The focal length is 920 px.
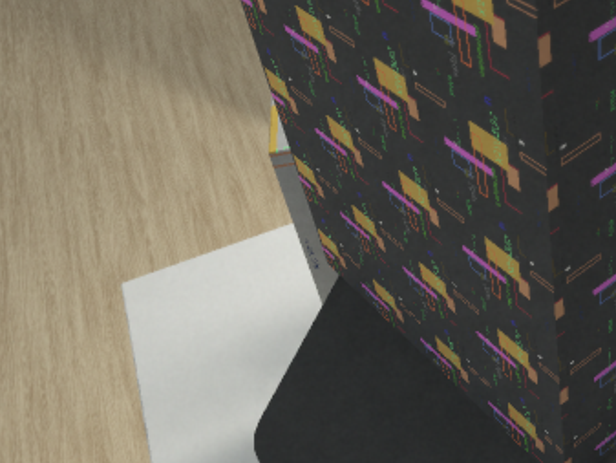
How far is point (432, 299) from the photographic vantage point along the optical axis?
42.0cm

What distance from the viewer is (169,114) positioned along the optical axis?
2.702 metres

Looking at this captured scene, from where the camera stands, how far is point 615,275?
0.327 metres

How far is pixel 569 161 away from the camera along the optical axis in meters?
0.277

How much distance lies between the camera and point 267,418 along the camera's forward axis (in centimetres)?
47.4

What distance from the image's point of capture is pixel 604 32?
25.5 cm

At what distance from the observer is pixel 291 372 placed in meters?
0.492
